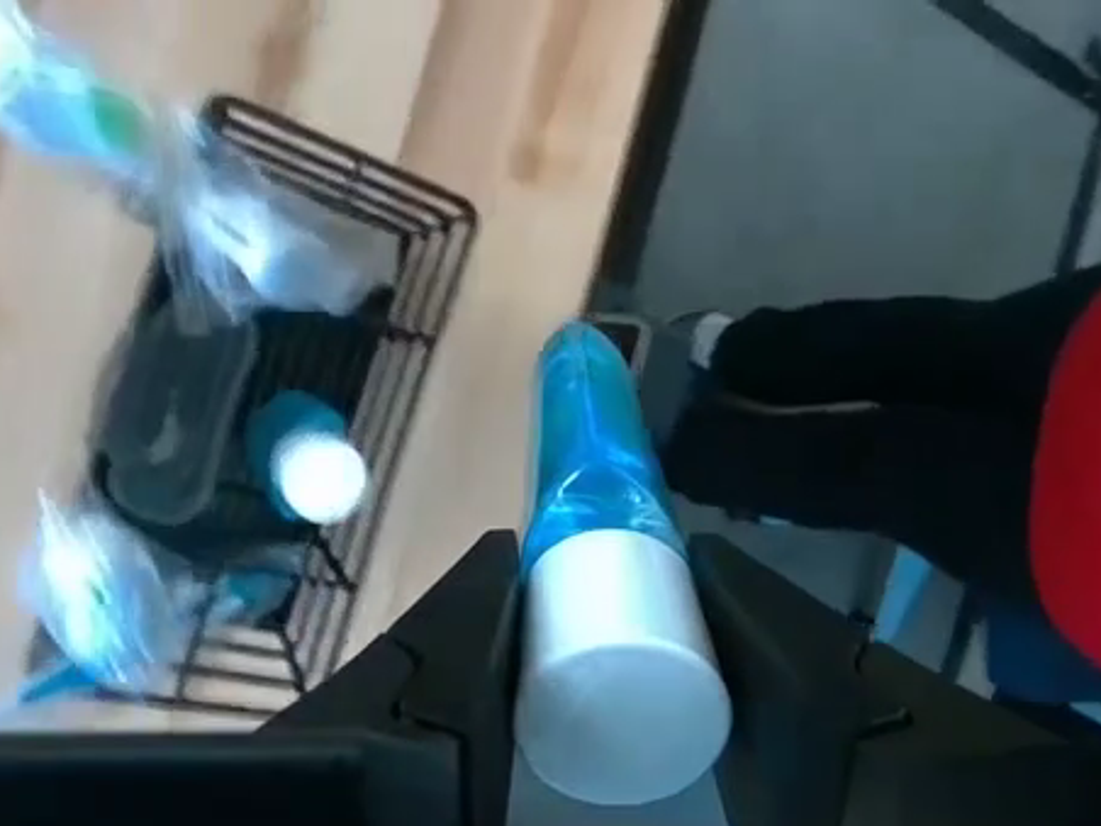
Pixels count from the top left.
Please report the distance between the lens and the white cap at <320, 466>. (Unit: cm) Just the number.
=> 21.2
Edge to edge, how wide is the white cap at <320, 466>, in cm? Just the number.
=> 2.4
